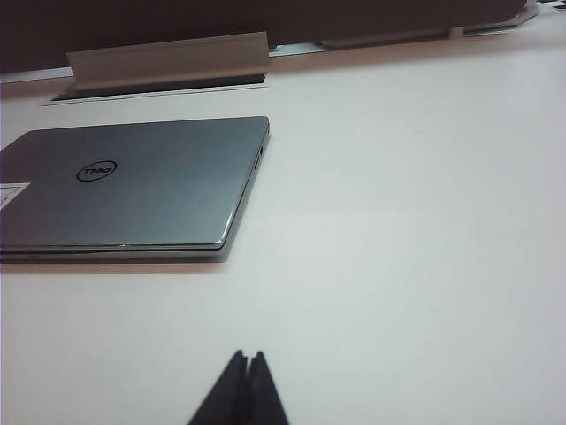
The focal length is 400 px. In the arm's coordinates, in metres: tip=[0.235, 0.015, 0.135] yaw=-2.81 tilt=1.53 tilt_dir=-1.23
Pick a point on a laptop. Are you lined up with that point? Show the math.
Laptop: at (148, 192)
Spot straight below the gripper: below the image
Gap right in the image ≈ -0.136 m
Gap up in the image ≈ 0.255 m
Image right, in the arm's axes = (cos(yaw), sin(yaw)) = (cos(-2.81), sin(-2.81)) = (-0.946, -0.326)
Image up, in the arm's axes = (-sin(yaw), cos(yaw)) = (0.326, -0.946)
Move = gap right · image right + gap up · image up = -0.136 · (-0.946, -0.326) + 0.255 · (0.326, -0.946) = (0.212, -0.197) m
Goal = tip + move = (0.235, 0.015) + (0.212, -0.197) = (0.447, -0.182) m
Length of the move = √(0.212² + (-0.197)²) = 0.289 m
Lined up (within 0.02 m)? 0.289 ≥ 0.02, so no
